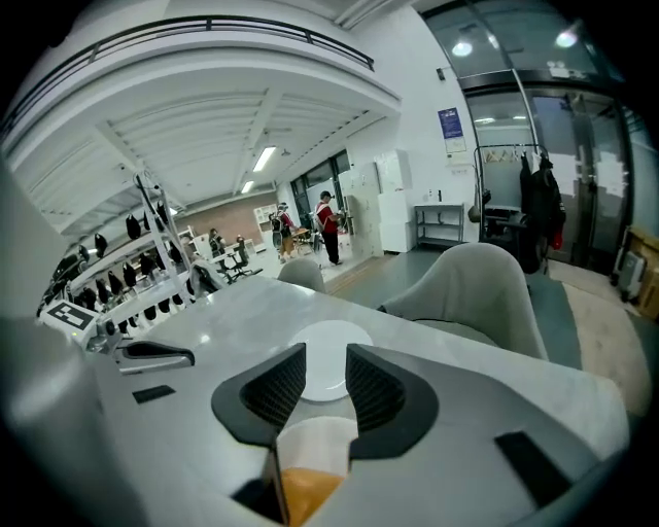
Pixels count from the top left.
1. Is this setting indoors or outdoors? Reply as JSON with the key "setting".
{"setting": "indoors"}
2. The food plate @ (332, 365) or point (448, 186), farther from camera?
point (448, 186)
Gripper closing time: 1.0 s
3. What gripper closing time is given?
The gripper closing time given is 1.0 s.
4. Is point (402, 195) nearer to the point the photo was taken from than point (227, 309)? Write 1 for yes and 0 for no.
0
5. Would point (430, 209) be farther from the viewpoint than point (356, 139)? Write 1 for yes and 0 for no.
0
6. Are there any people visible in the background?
Yes, there are people in the background.
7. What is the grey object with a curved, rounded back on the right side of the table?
It is a chair.
